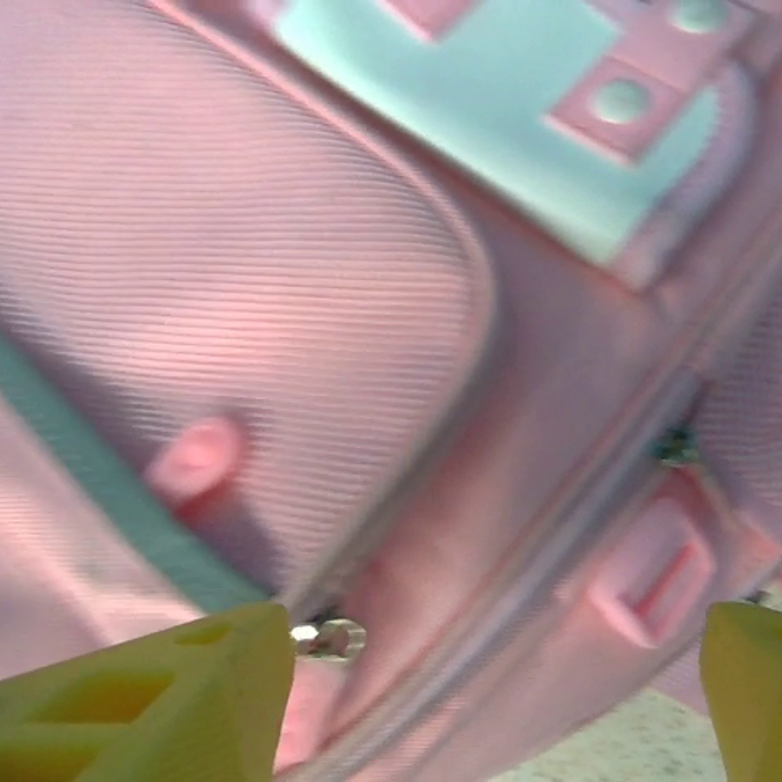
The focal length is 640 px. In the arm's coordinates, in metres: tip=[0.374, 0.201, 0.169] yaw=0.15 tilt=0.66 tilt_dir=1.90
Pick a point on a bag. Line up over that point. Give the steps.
Bag: pixel (566, 408)
Going straight down, the gripper lands at: (525, 596)
Gap right in the picture ≈ 0.010 m
Gap up in the picture ≈ 0.041 m
Picture right, in the arm's axes = (cos(yaw), sin(yaw)) = (cos(0.15), sin(0.15)) = (0.989, 0.149)
Picture up, in the arm's axes = (-sin(yaw), cos(yaw)) = (-0.149, 0.989)
Move = gap right * picture right + gap up * picture up = 0.010 * (0.989, 0.149) + 0.041 * (-0.149, 0.989) = (0.004, 0.042) m
Goal = tip + move = (0.374, 0.201) + (0.004, 0.042) = (0.378, 0.243) m
Length of the move = sqrt(0.004^2 + 0.042^2) = 0.042 m
Lined up already (within 0.02 m)? 0.042 >= 0.02, so no
